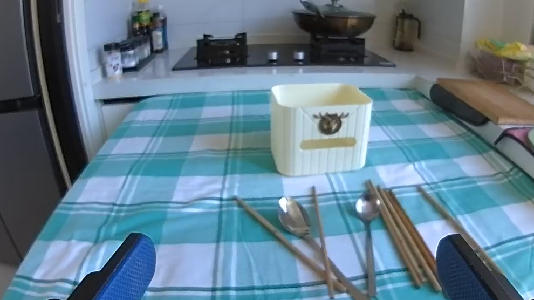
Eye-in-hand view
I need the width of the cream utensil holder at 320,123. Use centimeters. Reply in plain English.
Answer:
In reality, the cream utensil holder at 320,123 is 16.3cm wide.
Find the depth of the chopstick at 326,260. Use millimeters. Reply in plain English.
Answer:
The range from the camera to the chopstick at 326,260 is 383mm.
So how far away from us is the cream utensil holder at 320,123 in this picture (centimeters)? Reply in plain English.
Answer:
In camera coordinates, the cream utensil holder at 320,123 has a depth of 52.8cm.
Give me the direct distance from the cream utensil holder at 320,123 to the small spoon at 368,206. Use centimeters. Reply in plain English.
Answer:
The straight-line distance between the cream utensil holder at 320,123 and the small spoon at 368,206 is 15.2cm.
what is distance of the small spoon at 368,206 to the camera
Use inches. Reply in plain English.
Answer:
The small spoon at 368,206 has a depth from the camera of 18.2in.
